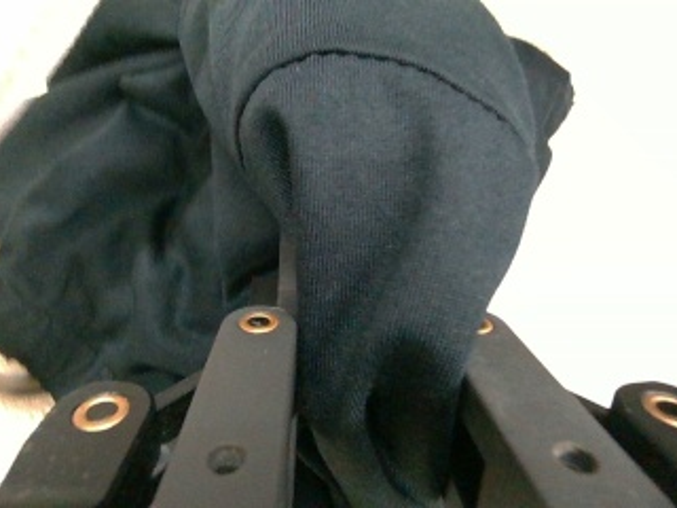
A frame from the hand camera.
**What is the true 3D distance from pixel (510, 142) to pixel (43, 168)? Answer in a sentence.**
Measured point to point, pixel (510, 142) and pixel (43, 168) are 129 millimetres apart.

**Say the depth of pixel (43, 168). Answer in a sentence.**
In this image, the depth of pixel (43, 168) is roughly 130 millimetres.

**Need depth of pixel (506, 288) from the camera. Answer in a sentence.**
Measured from the camera, pixel (506, 288) is 193 millimetres away.

**Depth of pixel (510, 142) from the viewer? Answer in a sentence.**
From where the picture was taken, pixel (510, 142) is about 71 millimetres away.

